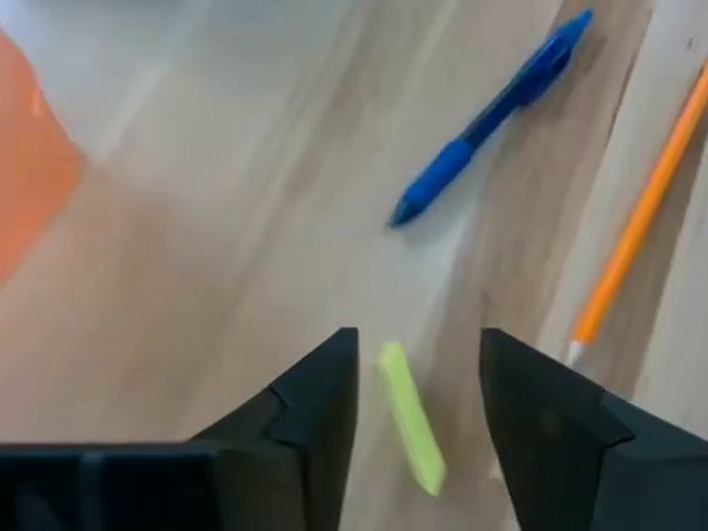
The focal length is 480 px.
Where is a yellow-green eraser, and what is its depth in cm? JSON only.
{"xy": [425, 456], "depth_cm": 17.4}
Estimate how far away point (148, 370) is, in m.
0.167
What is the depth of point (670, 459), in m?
0.048
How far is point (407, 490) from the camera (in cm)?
17.2
